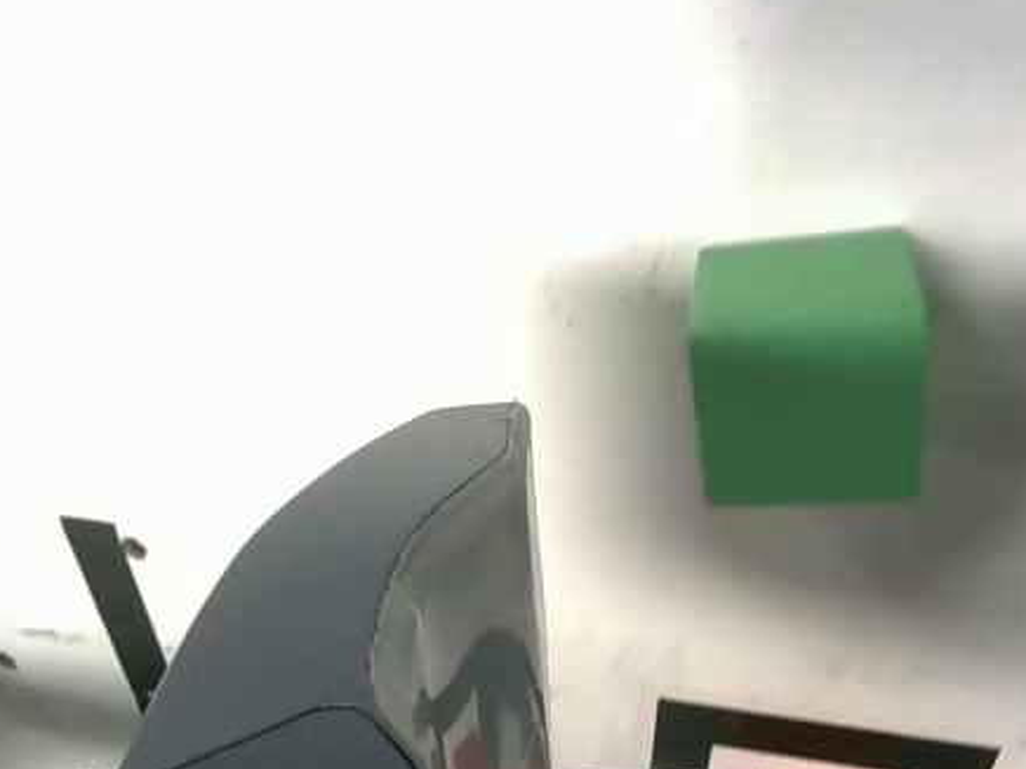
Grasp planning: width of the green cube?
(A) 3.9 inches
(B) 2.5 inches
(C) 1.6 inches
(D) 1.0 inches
C
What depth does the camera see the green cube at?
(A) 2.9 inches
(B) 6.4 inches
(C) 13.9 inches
B
